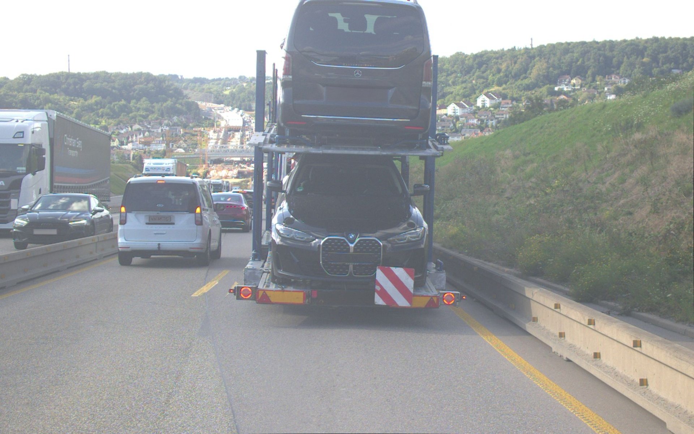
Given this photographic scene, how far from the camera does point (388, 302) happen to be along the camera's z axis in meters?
13.3

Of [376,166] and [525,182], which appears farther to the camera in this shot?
[525,182]

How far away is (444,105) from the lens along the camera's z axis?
14250 millimetres

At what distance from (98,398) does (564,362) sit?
447cm

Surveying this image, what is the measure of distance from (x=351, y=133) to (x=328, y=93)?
1.74 feet

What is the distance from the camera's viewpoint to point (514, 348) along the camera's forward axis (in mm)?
12471

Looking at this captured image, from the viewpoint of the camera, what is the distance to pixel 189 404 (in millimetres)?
8991

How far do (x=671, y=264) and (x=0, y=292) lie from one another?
10638mm

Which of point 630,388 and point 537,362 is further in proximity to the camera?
point 537,362

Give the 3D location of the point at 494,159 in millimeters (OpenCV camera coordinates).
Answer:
(8546, -2992, 70631)

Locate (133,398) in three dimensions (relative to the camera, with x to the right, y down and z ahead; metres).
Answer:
(-1.57, 1.37, 9.20)

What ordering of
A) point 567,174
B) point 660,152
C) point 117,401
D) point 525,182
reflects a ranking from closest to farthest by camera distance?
point 117,401
point 660,152
point 567,174
point 525,182

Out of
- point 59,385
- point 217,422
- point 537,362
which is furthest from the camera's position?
point 537,362

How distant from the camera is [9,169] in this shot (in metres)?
38.1

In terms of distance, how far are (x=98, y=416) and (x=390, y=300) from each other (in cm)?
553

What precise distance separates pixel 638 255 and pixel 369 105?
28.3ft

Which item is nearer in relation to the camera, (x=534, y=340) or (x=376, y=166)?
(x=534, y=340)

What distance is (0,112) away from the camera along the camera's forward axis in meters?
40.6

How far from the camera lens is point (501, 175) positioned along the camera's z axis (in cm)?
5777

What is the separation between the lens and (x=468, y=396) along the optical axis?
9.54 meters

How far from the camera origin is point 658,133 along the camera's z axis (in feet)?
141

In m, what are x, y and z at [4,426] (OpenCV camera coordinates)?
(-2.24, 1.39, 8.14)

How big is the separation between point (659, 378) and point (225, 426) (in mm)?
3065
